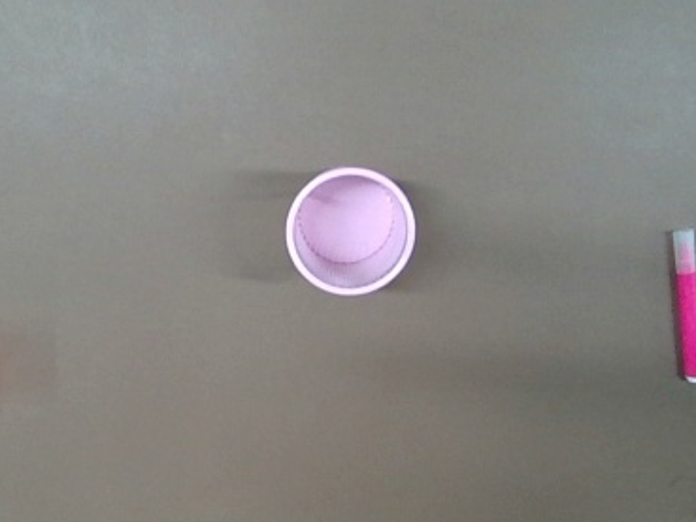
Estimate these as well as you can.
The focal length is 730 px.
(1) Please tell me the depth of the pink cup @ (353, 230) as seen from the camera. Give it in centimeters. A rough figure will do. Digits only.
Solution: 60
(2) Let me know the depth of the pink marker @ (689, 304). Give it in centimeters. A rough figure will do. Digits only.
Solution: 62
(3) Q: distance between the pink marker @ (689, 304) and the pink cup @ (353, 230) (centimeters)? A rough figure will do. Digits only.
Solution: 28
